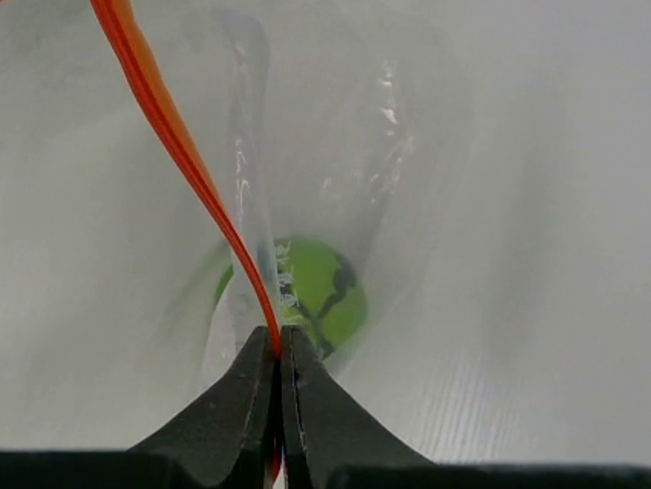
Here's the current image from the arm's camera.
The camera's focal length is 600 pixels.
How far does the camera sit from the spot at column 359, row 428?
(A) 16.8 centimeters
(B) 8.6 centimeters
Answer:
(B) 8.6 centimeters
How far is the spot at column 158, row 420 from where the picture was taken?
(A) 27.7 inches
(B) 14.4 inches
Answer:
(B) 14.4 inches
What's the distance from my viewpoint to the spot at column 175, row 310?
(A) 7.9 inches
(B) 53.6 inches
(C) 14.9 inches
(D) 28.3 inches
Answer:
(C) 14.9 inches
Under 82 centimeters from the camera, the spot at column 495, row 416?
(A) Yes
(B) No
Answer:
(A) Yes
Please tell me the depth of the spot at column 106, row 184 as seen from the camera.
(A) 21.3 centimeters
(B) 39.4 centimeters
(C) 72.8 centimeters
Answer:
(B) 39.4 centimeters
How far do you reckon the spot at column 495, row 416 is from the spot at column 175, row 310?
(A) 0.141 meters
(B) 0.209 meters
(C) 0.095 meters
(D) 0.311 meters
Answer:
(B) 0.209 meters
